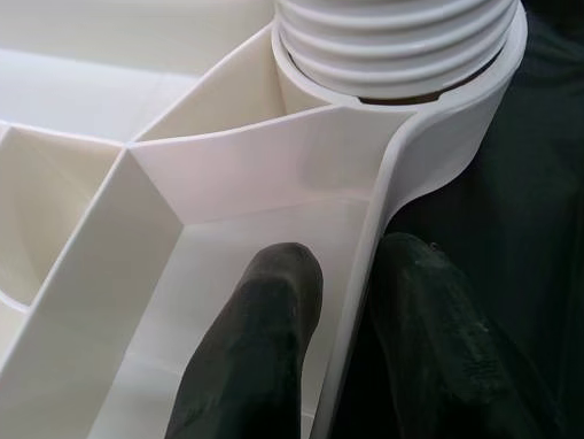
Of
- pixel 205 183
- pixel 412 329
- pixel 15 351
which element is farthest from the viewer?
pixel 205 183

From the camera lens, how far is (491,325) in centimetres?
6.5

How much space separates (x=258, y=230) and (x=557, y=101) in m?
0.103

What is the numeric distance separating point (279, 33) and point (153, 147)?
4.5cm

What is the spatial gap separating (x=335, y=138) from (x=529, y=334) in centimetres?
6.8

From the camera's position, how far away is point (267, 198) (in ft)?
0.472

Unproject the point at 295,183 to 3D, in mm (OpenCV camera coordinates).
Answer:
(1, -11, 138)

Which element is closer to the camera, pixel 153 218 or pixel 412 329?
pixel 412 329

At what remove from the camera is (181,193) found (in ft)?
0.471

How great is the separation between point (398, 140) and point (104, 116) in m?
0.133

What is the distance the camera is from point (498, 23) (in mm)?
93

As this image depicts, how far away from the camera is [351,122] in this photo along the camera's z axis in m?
0.113

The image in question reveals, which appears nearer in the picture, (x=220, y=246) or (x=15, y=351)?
(x=15, y=351)

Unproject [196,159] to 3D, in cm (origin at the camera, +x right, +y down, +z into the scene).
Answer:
(-2.7, -1.7, 13.1)

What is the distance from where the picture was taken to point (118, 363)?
0.133 m

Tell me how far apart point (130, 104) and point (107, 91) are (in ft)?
0.062

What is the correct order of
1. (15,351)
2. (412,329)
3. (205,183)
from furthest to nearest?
1. (205,183)
2. (15,351)
3. (412,329)

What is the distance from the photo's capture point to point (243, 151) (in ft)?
0.419

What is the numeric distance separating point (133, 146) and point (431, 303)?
0.094 metres

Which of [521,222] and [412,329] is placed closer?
[412,329]

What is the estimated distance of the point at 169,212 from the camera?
14.9cm

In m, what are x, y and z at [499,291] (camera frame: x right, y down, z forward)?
(0.054, 0.019, 0.119)

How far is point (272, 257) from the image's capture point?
8.4 cm
